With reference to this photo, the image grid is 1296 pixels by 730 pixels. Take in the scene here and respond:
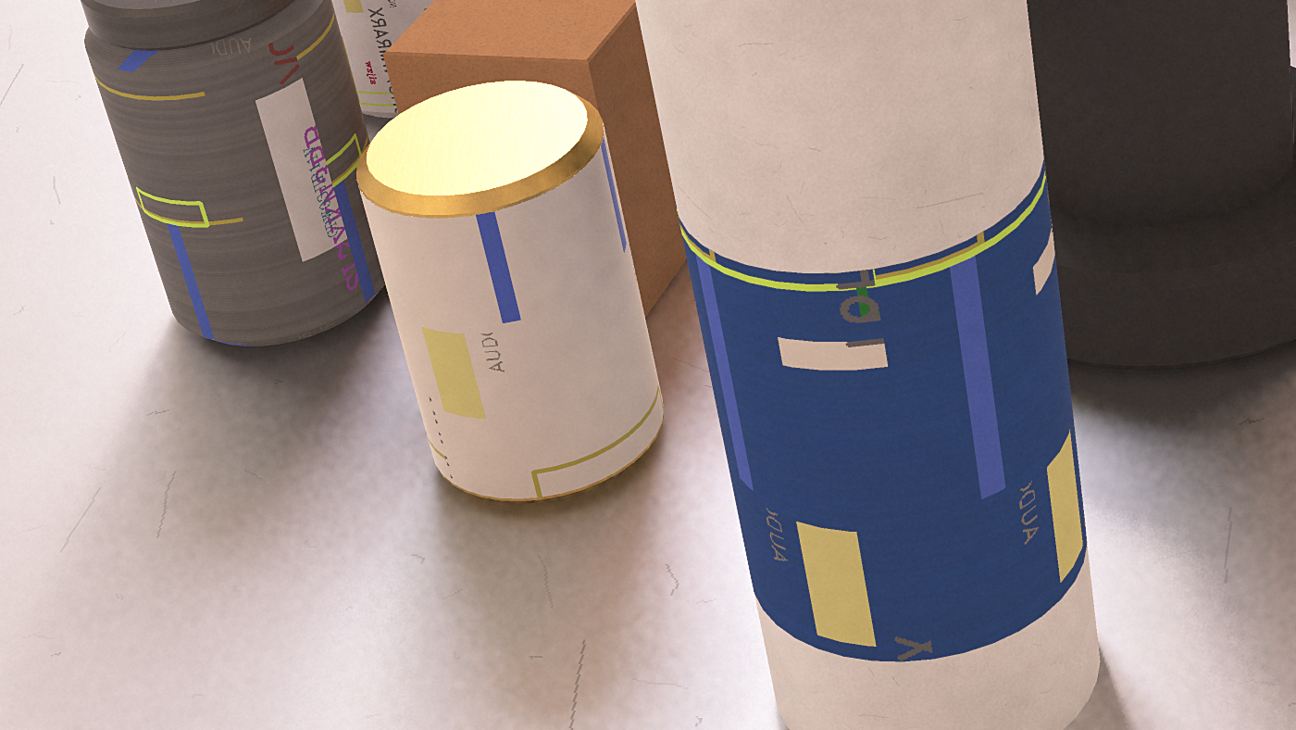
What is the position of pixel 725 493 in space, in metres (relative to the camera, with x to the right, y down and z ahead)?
(0.023, 0.038, 0.805)

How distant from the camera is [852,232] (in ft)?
1.960

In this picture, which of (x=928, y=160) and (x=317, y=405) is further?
(x=317, y=405)

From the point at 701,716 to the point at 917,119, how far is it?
8.20 inches

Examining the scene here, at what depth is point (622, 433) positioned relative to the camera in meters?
0.812

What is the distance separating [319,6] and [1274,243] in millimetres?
315

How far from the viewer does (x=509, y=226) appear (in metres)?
0.761

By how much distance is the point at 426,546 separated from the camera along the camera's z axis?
0.810 m

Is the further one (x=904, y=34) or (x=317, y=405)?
(x=317, y=405)

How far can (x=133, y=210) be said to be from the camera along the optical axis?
1.022m

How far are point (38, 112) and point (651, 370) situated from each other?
0.395m

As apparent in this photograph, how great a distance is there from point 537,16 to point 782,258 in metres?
0.288

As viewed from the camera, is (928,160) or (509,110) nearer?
(928,160)

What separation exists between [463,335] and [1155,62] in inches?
8.59

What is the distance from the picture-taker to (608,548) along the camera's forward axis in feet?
2.601

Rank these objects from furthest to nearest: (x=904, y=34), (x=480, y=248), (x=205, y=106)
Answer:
(x=205, y=106), (x=480, y=248), (x=904, y=34)

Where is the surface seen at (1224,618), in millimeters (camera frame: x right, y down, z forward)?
(154, 68, 719)

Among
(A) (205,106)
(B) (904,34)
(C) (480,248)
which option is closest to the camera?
(B) (904,34)

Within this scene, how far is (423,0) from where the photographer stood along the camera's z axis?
101.2 centimetres

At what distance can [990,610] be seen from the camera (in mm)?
660

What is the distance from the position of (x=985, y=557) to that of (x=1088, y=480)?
13.6 cm

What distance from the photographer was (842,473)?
63.6cm

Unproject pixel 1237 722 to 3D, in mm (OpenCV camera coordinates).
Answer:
(150, 91, 685)
